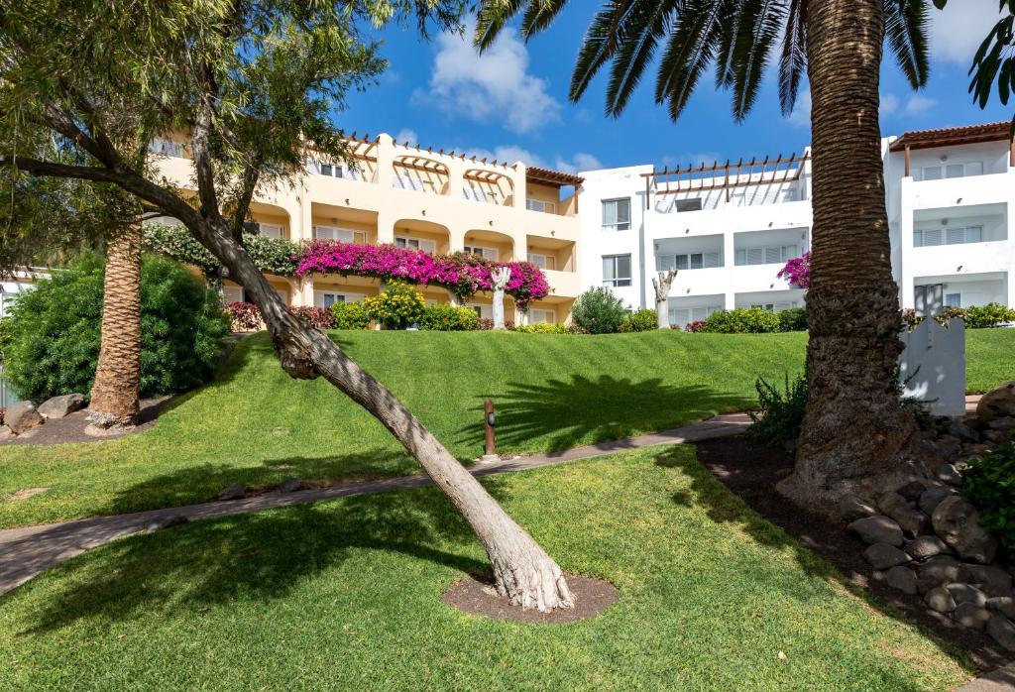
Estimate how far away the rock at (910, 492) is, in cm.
597.7
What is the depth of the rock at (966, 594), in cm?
471.1
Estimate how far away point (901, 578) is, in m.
5.02
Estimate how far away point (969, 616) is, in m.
4.50
